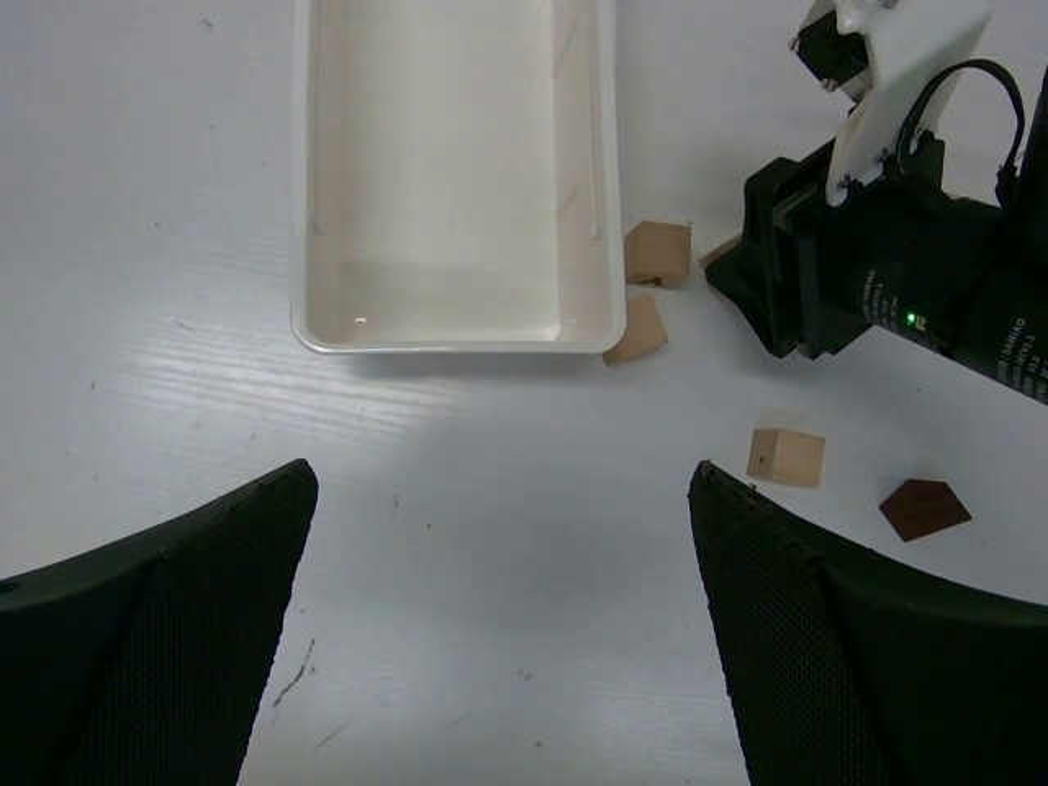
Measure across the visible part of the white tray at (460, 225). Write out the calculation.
True size ≈ 14.0 cm
Edges: (295, 176), (618, 176)
Apparent size = 618 − 295 = 323 px
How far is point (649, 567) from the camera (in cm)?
37.6
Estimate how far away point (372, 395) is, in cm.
35.6
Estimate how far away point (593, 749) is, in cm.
36.5
